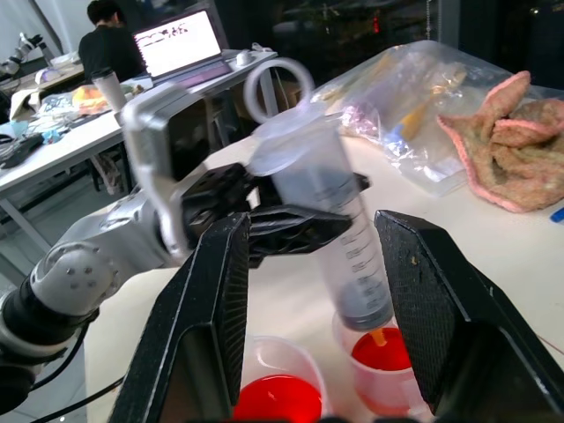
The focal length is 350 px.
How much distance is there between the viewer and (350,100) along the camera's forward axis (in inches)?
24.60

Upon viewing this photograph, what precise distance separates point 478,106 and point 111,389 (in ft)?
2.109

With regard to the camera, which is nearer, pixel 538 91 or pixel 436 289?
pixel 436 289

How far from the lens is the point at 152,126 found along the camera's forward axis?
0.171 meters

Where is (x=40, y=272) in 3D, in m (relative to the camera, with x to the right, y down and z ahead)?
(-0.167, 0.044, 0.242)

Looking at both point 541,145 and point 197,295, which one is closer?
point 197,295

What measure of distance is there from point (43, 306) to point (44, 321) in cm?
1.3

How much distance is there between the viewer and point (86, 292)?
0.811 feet

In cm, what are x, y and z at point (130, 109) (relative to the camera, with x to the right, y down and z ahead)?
(-8.1, -5.5, 18.9)

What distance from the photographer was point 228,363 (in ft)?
0.217

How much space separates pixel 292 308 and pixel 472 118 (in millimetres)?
394

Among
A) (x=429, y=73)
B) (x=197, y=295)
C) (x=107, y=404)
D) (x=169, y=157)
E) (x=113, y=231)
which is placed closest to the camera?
(x=197, y=295)

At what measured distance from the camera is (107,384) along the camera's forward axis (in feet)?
1.196

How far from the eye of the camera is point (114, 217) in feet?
0.813

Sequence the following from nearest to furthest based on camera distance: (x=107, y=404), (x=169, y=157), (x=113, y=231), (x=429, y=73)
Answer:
(x=169, y=157) → (x=113, y=231) → (x=107, y=404) → (x=429, y=73)

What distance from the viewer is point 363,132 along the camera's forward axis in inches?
23.16

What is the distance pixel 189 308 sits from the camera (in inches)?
2.44

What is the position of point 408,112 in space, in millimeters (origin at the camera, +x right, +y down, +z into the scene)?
(223, -167, 594)

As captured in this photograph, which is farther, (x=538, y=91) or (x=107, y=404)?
(x=538, y=91)

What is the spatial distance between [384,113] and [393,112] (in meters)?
0.018

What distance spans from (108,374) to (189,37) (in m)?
1.511

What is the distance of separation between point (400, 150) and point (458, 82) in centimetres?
20.3

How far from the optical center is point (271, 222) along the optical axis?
186 millimetres
